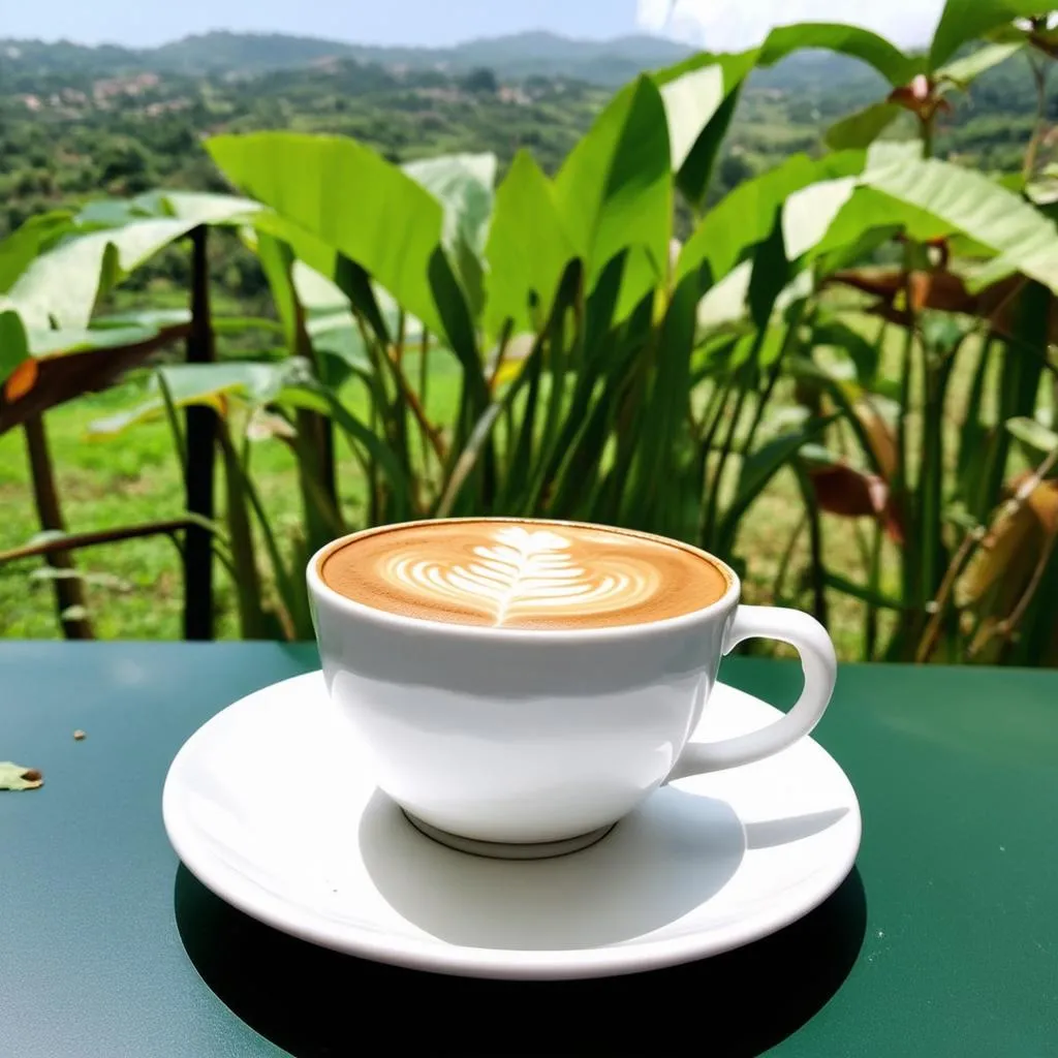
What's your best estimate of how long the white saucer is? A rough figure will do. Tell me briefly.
I'd put the white saucer at 155 mm.
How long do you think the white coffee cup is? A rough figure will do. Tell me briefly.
My estimate is 107 mm.
